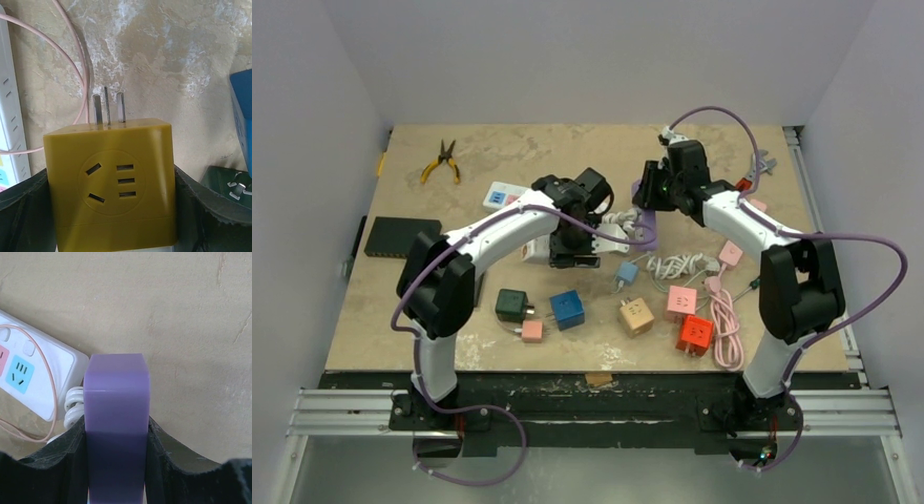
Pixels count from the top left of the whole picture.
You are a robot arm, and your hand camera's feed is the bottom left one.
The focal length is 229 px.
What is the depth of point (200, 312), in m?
0.227
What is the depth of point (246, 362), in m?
0.214
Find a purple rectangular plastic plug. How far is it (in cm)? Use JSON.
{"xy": [116, 409], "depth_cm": 10.6}
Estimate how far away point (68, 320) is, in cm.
27.8
